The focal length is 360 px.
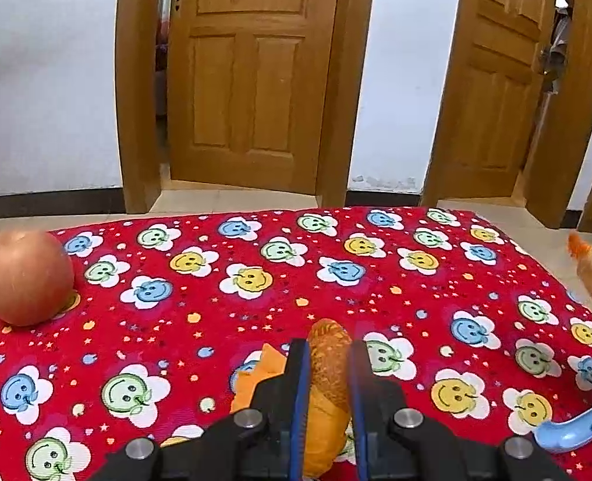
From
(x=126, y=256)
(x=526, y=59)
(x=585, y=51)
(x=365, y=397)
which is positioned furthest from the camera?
(x=526, y=59)

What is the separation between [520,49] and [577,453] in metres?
2.100

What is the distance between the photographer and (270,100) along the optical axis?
1.561 m

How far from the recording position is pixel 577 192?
160.5cm

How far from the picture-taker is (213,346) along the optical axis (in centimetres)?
20.0

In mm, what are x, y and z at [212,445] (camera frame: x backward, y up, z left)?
(-66, -43, 19)

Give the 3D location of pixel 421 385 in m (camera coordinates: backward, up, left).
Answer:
(-0.180, -0.082, -0.069)

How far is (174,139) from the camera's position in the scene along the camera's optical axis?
171.5 centimetres

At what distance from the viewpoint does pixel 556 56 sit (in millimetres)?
1577

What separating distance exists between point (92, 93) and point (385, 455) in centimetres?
159.0

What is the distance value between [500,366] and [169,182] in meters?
1.843

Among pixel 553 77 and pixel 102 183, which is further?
pixel 553 77

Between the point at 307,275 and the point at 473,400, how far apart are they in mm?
147

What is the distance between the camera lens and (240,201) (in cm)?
164.6

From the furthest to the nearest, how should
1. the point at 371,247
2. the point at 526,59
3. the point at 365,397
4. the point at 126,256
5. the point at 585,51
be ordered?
the point at 526,59 > the point at 585,51 > the point at 371,247 > the point at 126,256 > the point at 365,397

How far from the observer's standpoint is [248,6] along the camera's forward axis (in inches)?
53.23

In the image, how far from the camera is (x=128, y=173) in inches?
56.28

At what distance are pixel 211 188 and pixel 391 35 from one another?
3.655 feet

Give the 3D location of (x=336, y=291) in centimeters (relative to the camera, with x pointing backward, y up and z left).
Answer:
(-25.0, -3.6, -2.9)

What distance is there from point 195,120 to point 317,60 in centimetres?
65.8

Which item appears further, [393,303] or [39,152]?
[39,152]

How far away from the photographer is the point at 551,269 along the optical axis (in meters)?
1.329

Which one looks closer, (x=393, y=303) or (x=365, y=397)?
(x=365, y=397)
